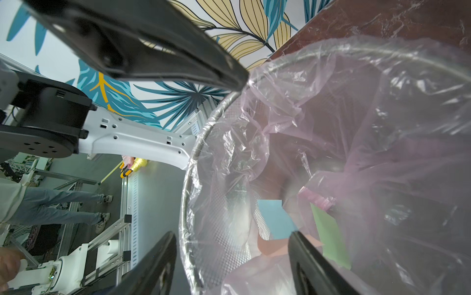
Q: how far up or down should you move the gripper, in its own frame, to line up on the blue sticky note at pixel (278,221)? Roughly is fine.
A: 14 cm down.
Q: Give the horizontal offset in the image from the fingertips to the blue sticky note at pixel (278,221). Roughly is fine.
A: 8 cm to the right.
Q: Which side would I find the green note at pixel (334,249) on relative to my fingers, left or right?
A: Right.
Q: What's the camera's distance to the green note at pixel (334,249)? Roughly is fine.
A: 19 cm.
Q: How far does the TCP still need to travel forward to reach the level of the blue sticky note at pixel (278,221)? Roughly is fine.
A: 13 cm.
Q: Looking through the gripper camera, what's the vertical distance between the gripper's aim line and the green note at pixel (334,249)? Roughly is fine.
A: 10 cm down.
